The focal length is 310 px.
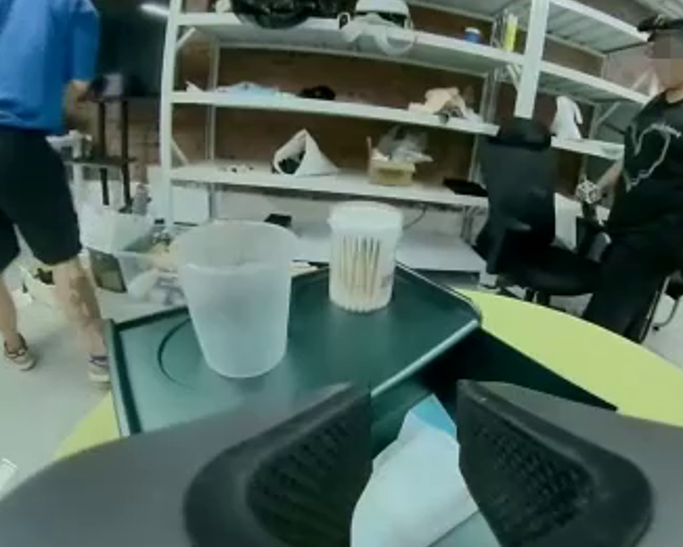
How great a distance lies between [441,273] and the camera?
2.044 metres

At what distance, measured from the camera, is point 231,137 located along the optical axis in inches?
89.50

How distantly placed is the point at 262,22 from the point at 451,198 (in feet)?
4.671

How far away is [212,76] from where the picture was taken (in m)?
2.049

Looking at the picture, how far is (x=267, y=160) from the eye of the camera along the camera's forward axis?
92.02 inches

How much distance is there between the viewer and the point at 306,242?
210.4 centimetres

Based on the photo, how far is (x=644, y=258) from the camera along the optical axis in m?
0.937

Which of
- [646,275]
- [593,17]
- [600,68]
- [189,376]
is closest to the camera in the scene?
[189,376]

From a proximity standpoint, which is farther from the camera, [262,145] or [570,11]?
[262,145]

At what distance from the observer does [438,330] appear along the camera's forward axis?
0.763 ft

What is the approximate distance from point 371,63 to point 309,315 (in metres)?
2.340

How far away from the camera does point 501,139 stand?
1441mm

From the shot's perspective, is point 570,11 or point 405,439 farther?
point 570,11

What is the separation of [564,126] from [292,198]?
2.031 meters

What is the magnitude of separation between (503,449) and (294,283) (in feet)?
0.764

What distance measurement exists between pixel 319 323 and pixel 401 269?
4.12 inches

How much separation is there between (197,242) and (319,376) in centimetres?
10.6

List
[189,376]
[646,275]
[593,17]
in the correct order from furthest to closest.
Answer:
1. [593,17]
2. [646,275]
3. [189,376]

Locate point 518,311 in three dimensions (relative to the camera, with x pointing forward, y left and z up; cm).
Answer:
(39.1, -23.8, -5.7)

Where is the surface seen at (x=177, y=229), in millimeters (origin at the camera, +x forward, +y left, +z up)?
(1878, 990, 242)

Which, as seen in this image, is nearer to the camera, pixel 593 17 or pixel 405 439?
pixel 405 439

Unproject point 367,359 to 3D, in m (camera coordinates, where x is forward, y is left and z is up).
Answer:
(0.206, -0.016, -0.056)

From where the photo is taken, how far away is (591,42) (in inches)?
63.71
